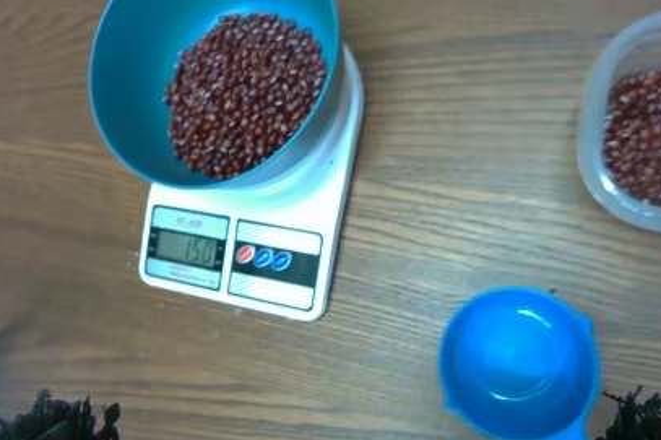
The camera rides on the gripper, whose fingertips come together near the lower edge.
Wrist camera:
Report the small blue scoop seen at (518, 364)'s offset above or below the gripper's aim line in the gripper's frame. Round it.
It's 13 centimetres down.
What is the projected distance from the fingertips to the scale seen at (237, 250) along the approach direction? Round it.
27 centimetres more.
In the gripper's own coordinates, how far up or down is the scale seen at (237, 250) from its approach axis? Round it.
Shift 10 centimetres down.
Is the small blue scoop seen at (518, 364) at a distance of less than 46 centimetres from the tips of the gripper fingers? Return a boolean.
true
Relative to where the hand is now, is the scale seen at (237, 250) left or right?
Left!
